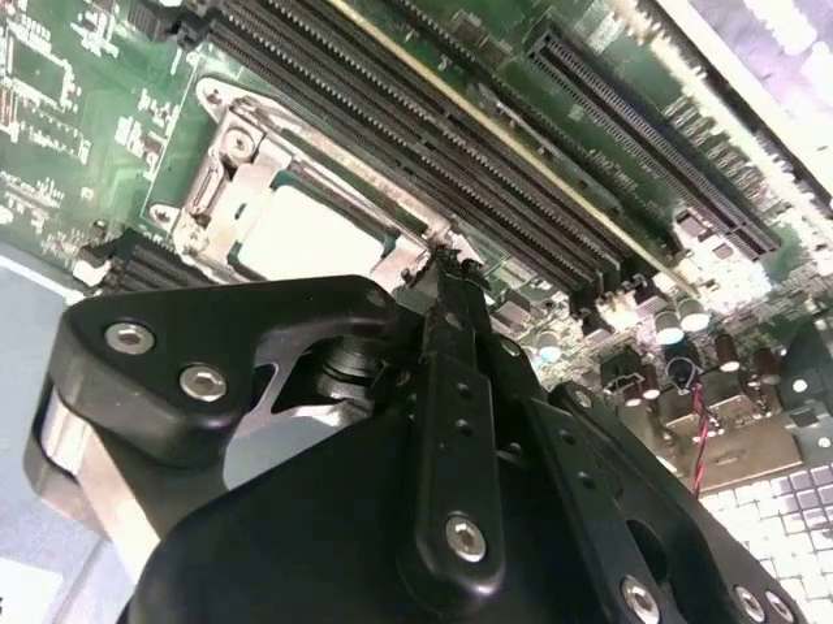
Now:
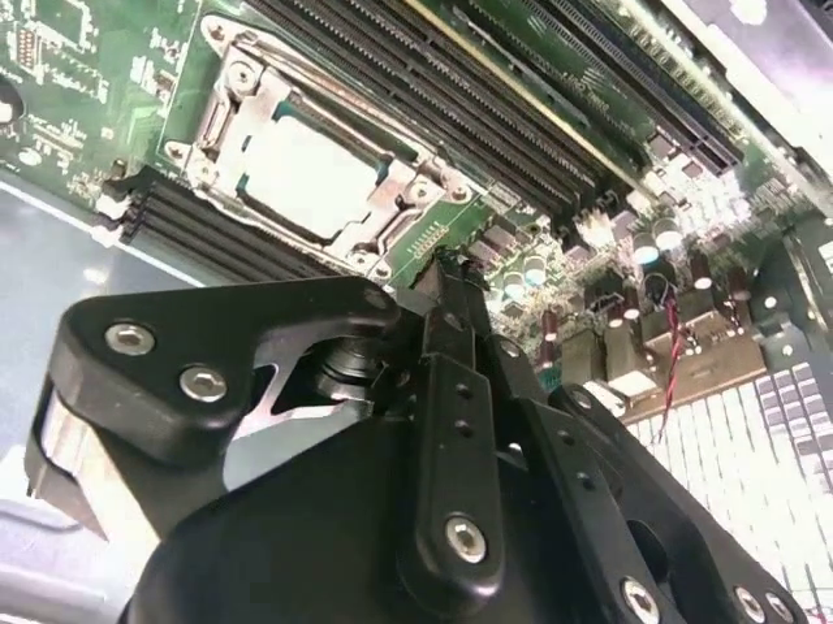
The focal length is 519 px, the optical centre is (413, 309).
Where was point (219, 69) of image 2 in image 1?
[214, 134]
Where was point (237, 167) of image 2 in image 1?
[229, 234]
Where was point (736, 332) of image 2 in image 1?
[763, 415]
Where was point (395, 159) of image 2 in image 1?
[403, 232]
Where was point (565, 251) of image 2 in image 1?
[586, 333]
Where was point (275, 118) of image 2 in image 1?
[273, 187]
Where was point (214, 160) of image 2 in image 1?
[204, 226]
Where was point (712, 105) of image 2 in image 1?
[749, 188]
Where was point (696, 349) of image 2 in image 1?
[719, 430]
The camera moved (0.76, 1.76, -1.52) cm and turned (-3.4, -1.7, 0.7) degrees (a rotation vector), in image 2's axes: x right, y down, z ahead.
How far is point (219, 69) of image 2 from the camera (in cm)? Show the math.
In image 1: (214, 134)
Lens distortion: small
With the camera's turn undone = (214, 134) rotated by (3.4, 1.7, -0.7) degrees = (225, 104)
Disparity in y = 104 − 69 = 35 px
Pixels from centre = 104 − 309 = -205 px
Depth = (focal length × move down − pixels from centre × move ahead) ÷ disparity = (519 × 1.76 − (-205) × (-1.52)) ÷ 35 = (913.44 − 311.6) ÷ 35 = 601.84 ÷ 35 = 17.2 cm
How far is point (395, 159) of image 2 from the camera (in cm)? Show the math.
In image 1: (403, 232)
Lens distortion: small
With the camera's turn undone = (403, 232) rotated by (3.4, 1.7, -0.7) degrees = (417, 200)
Disparity in y = 200 − 159 = 41 px
Pixels from centre = 200 − 309 = -109 px
Depth = (focal length × move down − pixels from centre × move ahead) ÷ disparity = (519 × 1.76 − (-109) × (-1.52)) ÷ 41 = (913.44 − 165.68) ÷ 41 = 747.76 ÷ 41 = 18.2 cm
